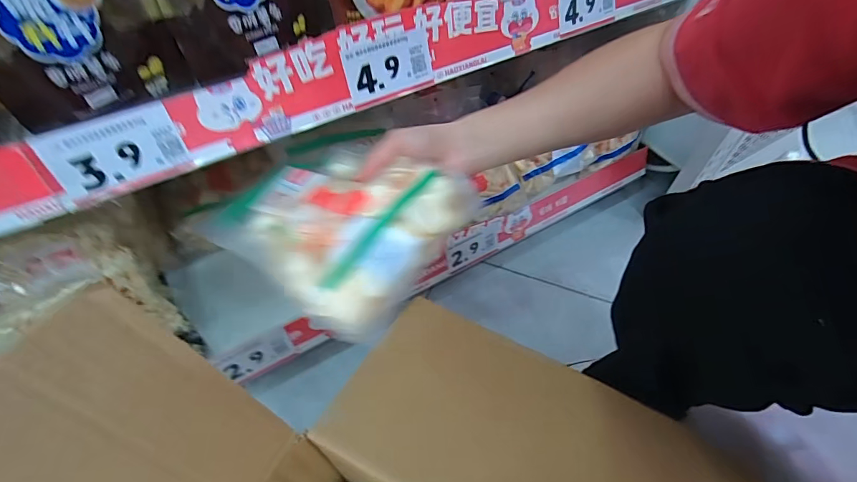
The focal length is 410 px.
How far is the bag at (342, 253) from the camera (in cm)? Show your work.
Edges: (443, 171), (317, 327)
Actual size ≈ 18.7 cm
Size in the image = √((443 - 317)² + (327 - 171)²) = 201 px
Depth = focal length × actual size / size in the image = 410 × 18.7 / 201 = 38.1 cm
